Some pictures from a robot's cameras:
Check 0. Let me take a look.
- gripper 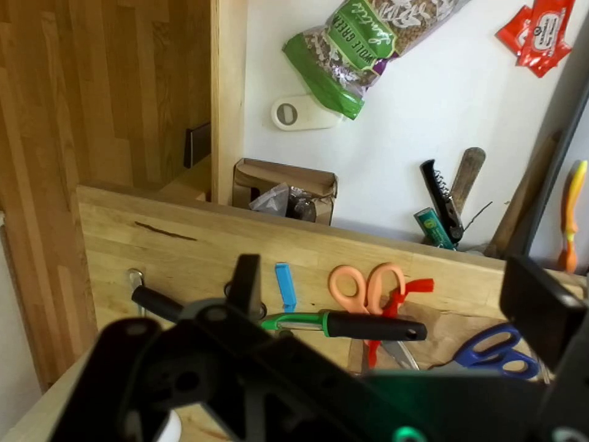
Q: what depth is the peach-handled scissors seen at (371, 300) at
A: 514 millimetres.
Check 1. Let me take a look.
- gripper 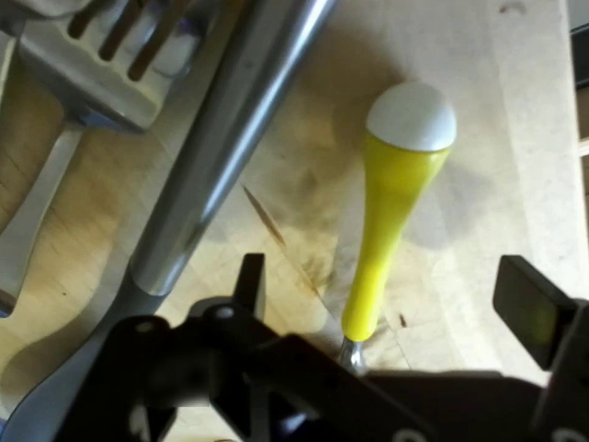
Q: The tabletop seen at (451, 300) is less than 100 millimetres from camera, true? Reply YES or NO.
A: NO.
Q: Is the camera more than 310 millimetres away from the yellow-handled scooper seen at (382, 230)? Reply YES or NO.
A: NO.
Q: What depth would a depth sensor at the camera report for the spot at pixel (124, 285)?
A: 180 millimetres.
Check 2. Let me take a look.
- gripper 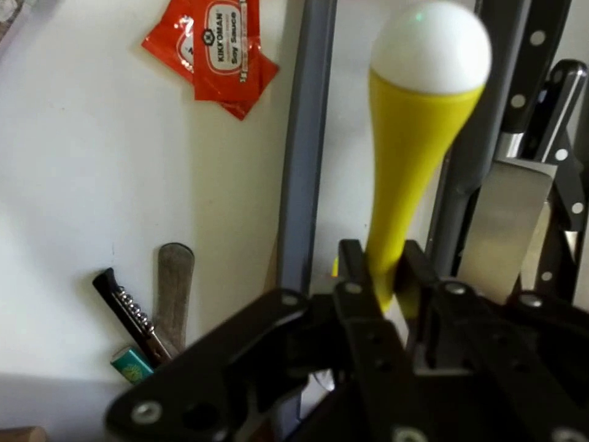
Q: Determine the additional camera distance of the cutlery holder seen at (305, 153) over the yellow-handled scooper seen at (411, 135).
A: 164 millimetres.
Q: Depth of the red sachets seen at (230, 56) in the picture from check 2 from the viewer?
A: 296 millimetres.
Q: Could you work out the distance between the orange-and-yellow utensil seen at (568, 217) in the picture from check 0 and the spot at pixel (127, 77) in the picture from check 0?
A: 1382 millimetres.
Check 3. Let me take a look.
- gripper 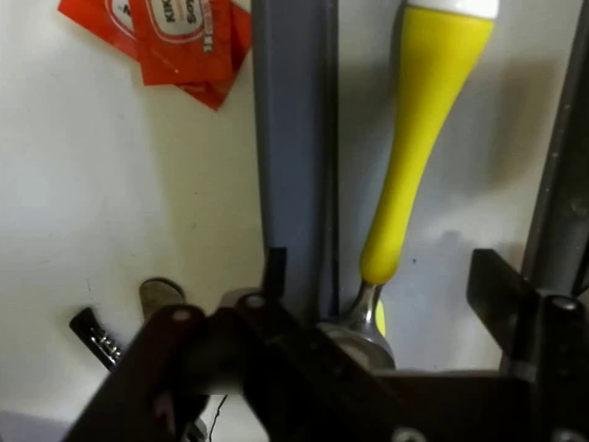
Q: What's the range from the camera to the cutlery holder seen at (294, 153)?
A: 166 millimetres.
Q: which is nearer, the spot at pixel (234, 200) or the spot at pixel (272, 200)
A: The spot at pixel (272, 200).
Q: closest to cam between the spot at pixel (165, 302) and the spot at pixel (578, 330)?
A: The spot at pixel (578, 330).
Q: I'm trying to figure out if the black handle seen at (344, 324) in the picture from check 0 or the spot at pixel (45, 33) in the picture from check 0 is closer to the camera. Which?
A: The black handle seen at (344, 324) in the picture from check 0.
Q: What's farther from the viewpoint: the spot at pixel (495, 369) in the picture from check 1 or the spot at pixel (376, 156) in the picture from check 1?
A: The spot at pixel (495, 369) in the picture from check 1.
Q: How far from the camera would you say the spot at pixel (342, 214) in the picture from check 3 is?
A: 222 millimetres.
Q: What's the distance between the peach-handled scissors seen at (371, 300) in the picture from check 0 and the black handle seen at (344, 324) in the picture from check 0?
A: 41 millimetres.
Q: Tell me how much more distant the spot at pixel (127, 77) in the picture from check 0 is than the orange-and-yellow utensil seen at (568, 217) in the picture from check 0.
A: 896 millimetres.
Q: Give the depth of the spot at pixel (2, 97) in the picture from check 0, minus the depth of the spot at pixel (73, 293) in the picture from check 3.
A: 1404 millimetres.
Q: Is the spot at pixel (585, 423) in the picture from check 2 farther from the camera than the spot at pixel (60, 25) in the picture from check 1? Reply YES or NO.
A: NO.
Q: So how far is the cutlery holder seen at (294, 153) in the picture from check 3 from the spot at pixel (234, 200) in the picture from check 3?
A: 75 millimetres.
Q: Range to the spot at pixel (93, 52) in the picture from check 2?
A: 298 millimetres.
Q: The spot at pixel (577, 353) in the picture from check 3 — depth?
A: 93 millimetres.
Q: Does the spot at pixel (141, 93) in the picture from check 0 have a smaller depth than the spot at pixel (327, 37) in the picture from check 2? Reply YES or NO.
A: NO.
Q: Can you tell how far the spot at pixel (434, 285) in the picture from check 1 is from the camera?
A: 206 millimetres.
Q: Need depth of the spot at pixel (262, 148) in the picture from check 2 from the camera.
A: 322 millimetres.
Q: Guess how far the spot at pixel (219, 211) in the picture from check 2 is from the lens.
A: 342 millimetres.
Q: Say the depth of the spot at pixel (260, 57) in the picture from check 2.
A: 297 millimetres.
